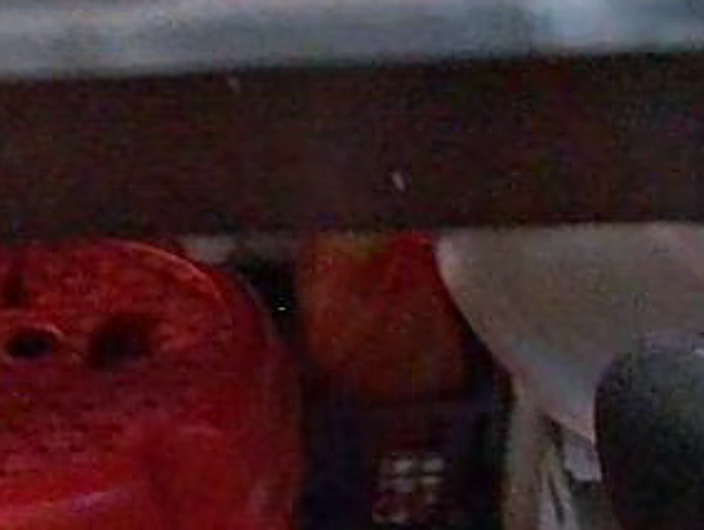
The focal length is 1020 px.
(1) I'd like the distance from the camera to the surface at (x=6, y=128). (in m) Round it.
Solution: 0.32 meters.
(2) I'd like the distance from the camera to the surface at (x=582, y=18). (in m) Round it.
Solution: 0.31 meters.
(3) I'd like the distance from the camera to the surface at (x=667, y=193). (in m) Round it.
Solution: 0.35 meters.
(4) I'd like the distance from the camera to the surface at (x=455, y=268). (in m) Round it.
Solution: 0.89 meters.
(5) I'd like the distance from the camera to the surface at (x=16, y=516). (in m) Round it.
Solution: 0.49 meters.
